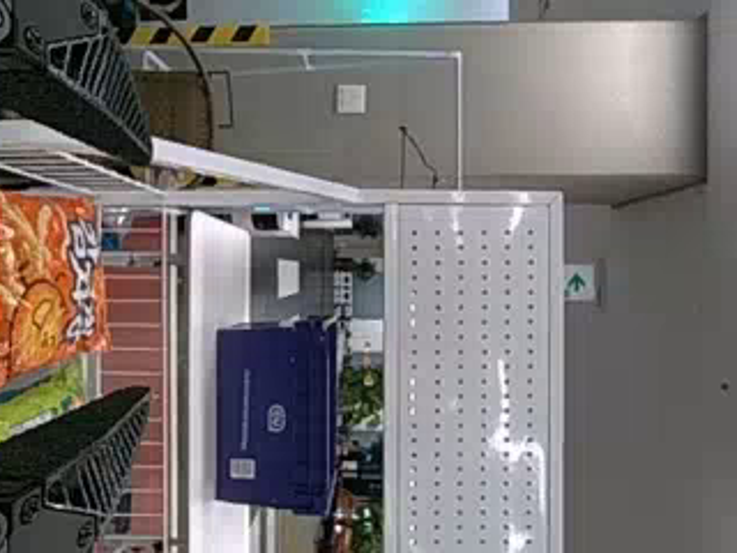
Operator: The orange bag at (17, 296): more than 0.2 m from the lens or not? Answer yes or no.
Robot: Yes
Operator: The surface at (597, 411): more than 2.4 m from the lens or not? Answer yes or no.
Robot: Yes
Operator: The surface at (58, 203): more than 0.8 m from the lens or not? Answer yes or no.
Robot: No
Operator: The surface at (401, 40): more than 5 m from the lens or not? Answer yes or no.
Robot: No
